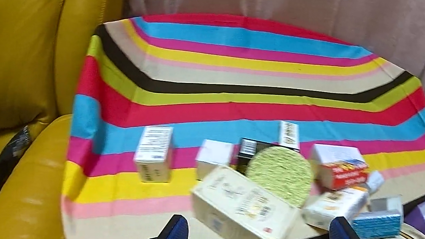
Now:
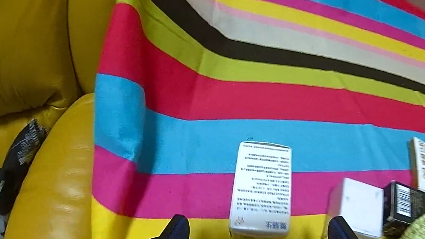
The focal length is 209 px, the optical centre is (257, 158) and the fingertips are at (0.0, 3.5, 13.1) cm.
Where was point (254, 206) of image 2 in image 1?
[147, 150]
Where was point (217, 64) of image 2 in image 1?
[144, 96]
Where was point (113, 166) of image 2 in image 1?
[81, 144]
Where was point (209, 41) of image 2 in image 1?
[140, 81]
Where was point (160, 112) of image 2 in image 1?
[108, 122]
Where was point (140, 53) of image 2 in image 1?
[99, 86]
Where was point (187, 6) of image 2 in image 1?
[126, 59]
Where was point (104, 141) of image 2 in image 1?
[76, 130]
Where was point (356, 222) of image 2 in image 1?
[209, 158]
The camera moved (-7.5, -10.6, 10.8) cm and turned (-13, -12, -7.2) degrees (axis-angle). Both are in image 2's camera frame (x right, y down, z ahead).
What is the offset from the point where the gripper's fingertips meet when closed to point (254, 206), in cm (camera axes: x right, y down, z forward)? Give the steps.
In image 1: (147, 150)
Lens distortion: large, but it mostly cancels out here
Corrected for the turn = (147, 150) rotated by (13, 12, 7.2) degrees = (200, 93)
Disparity in y = 93 − 206 = -113 px
Pixels from centre = 93 − 158 = -65 px
Depth = (focal length × move down − pixels from centre × move ahead) / disparity = (209 × (-10.6) − (-65) × 10.8) / (-113) = (-2215.4 − (-702)) / (-113) = -1513.4 / (-113) = 13.4 cm
Right of the camera = (x − centre x) × depth / focal length = (254 − 257) × 13.4 / 209 = -0.2 cm
Down from the camera = (y − centre y) × depth / focal length = (206 − 158) × 13.4 / 209 = 3.1 cm
From the fingertips = (right, down, depth) − fingertips = (-0.2, 3.1, 13.4) − (0.0, 3.5, 13.1) = (-0.2, -0.4, 0.3) cm
Is that point where the fingertips would close? maybe
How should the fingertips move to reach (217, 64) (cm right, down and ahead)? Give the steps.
In image 1: (144, 96)
Lens distortion: too large to triangulate
Estimated depth ≈ 24.9 cm
Right of the camera ≈ -5.2 cm
Down from the camera ≈ -12.1 cm
From the fingertips = (right, down, depth) − fingertips = (-5.2, -12.1, 24.9) − (0.0, 3.5, 13.1) = (-5.2, -15.6, 11.8) cm
Is that point where the fingertips would close? no
